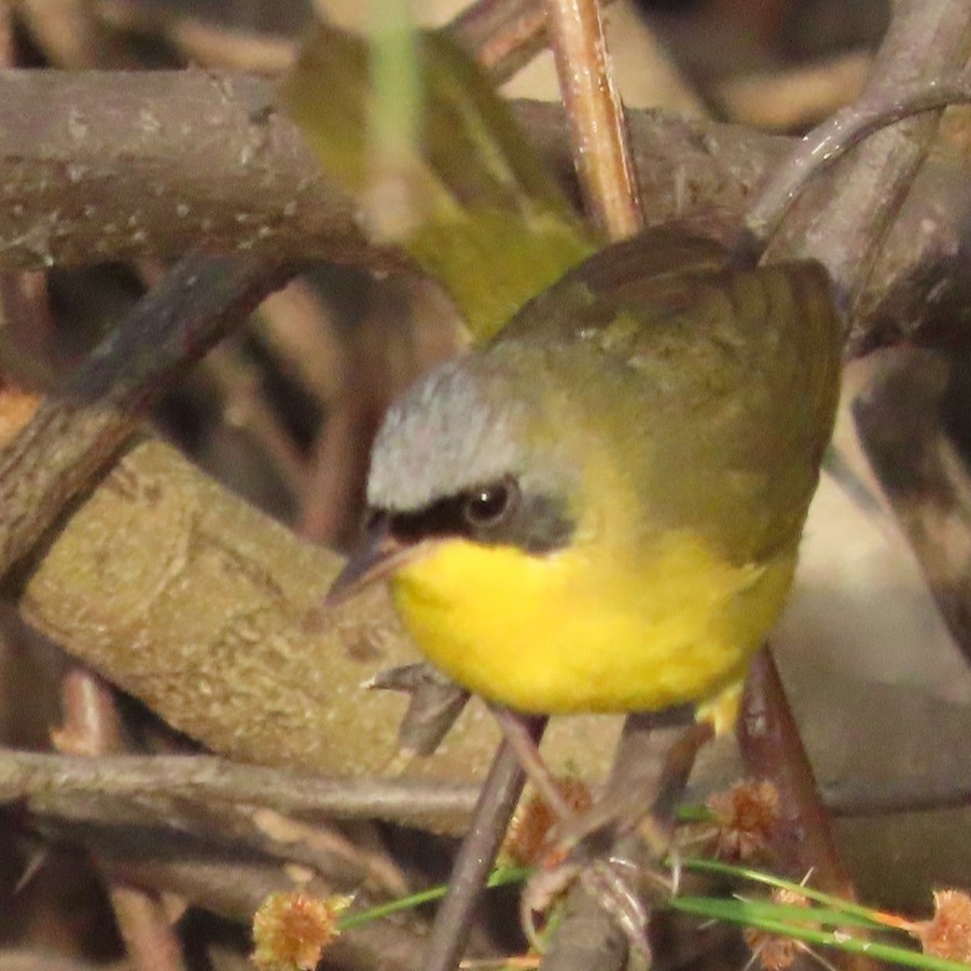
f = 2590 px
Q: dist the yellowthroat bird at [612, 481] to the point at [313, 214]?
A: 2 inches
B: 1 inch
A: A
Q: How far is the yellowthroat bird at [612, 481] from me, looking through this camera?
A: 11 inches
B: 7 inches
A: A
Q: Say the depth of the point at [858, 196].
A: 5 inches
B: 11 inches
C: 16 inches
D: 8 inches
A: B
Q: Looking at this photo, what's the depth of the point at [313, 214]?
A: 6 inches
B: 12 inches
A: B
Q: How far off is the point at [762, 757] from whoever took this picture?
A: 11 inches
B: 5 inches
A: A
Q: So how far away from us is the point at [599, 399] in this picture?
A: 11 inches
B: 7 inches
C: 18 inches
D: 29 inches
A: A
